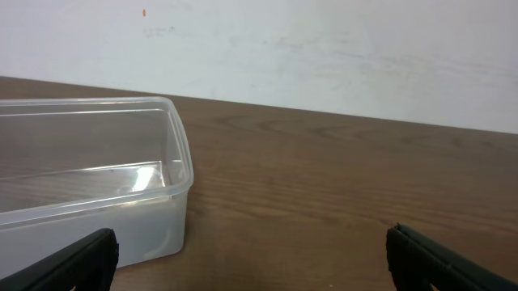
the container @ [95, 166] approach-axis distance ahead of gripper (centimetres) ... 23.4
the container offset left or right of the fingertips (centimetres; positive means left) ... 22.3
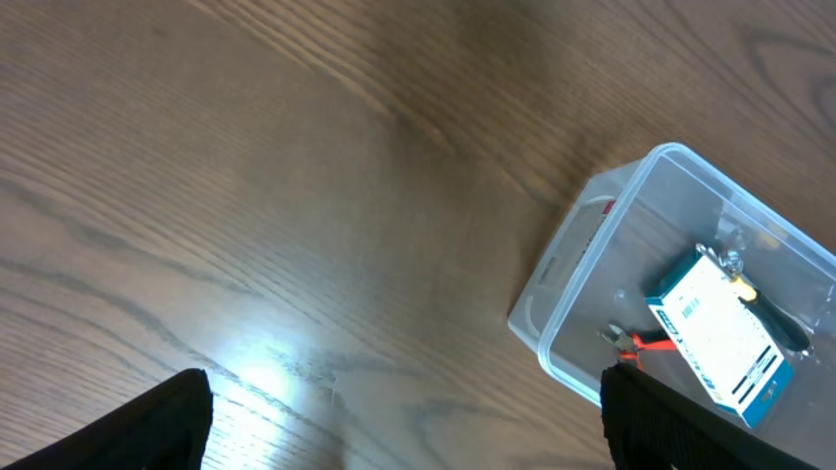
the container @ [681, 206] approach-axis distance ahead of gripper (centimetres) ... 29.9
the pliers @ [640, 341] offset left or right of the fingertips (centimetres; count left as positive) ... -20.6
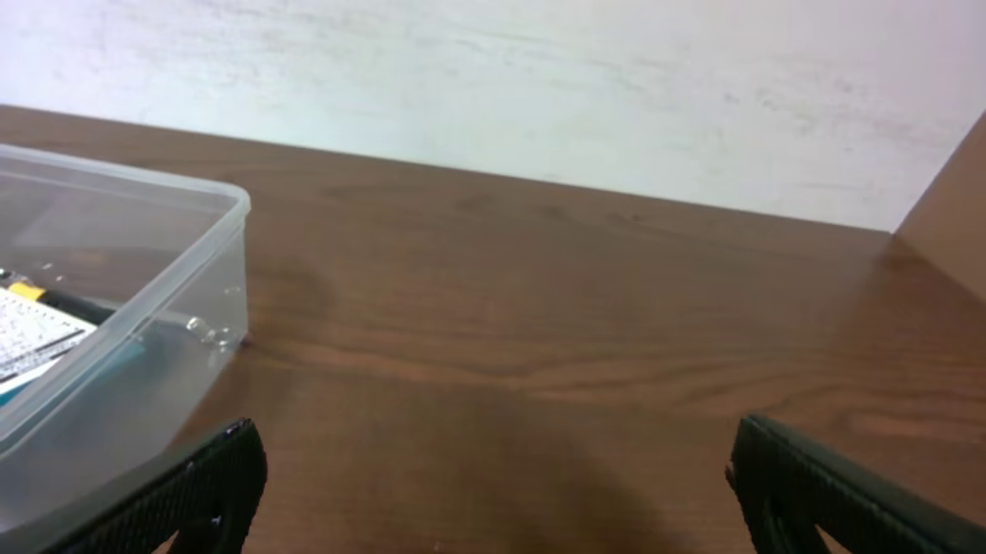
the box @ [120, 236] approach-axis distance ahead of gripper (centimetres) ... 20.8
the box offset left or right of the fingertips (centimetres; count left as positive) ... 22.3
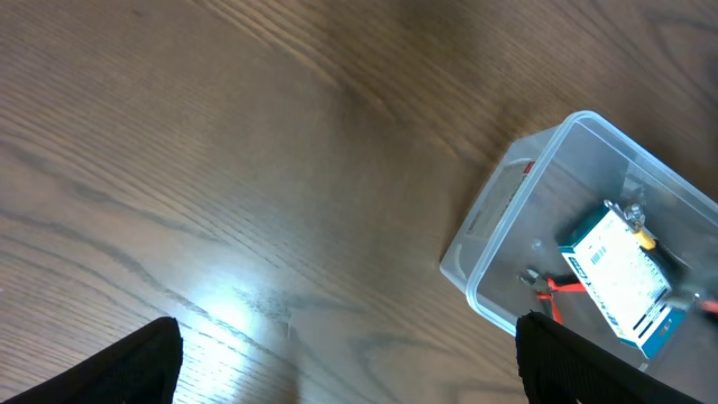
the pliers @ [542, 284] approach-axis distance ahead of gripper (centimetres) ... 24.2
the container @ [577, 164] offset left or right of the fingertips (centimetres; positive means left) ... -23.3
